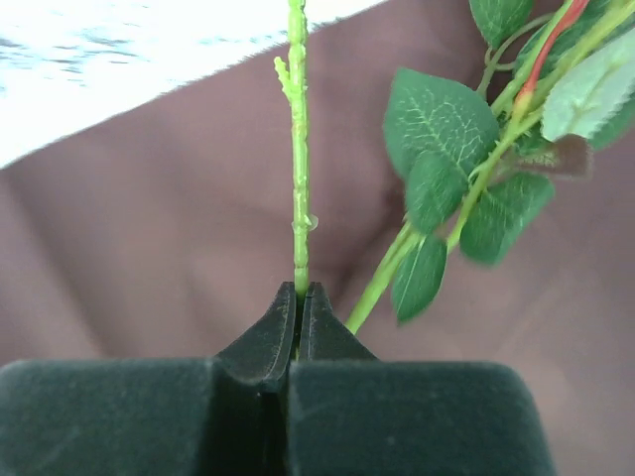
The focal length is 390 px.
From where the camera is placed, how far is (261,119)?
0.506 ft

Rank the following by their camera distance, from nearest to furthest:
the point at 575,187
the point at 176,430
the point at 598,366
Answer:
the point at 176,430
the point at 575,187
the point at 598,366

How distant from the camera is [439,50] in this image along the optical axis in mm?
139

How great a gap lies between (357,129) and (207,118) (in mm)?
60

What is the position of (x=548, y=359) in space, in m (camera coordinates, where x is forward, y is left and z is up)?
(0.173, -0.102, -0.053)

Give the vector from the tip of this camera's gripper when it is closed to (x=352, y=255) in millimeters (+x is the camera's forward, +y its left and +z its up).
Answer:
(19, -20, 13)

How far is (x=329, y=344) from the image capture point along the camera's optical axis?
0.09m

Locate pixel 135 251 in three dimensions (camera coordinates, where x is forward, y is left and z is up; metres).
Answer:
(0.179, 0.085, -0.005)

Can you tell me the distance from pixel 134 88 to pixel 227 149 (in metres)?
0.04

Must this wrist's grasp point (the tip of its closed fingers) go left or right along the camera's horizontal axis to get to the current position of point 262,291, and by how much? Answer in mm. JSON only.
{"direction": "left", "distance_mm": 20}

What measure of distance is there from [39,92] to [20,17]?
2.8 centimetres

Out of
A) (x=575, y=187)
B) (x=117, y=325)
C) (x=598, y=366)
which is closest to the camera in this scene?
(x=575, y=187)

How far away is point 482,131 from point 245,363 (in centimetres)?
9.8

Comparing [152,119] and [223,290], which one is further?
[223,290]

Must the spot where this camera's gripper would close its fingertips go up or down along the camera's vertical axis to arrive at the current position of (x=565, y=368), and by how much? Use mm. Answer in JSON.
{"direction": "down", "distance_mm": 38}

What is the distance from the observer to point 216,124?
15.7 cm

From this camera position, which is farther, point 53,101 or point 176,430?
point 53,101

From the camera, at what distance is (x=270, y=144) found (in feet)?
0.52

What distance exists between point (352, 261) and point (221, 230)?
0.193 feet

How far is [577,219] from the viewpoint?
6.01 inches

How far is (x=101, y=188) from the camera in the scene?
171 millimetres

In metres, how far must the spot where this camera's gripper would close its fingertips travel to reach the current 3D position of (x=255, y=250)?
0.04

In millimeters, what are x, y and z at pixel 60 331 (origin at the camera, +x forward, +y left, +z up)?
(199, 134, -47)

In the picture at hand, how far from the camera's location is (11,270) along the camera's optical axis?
0.625ft

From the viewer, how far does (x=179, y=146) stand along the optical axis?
0.16m
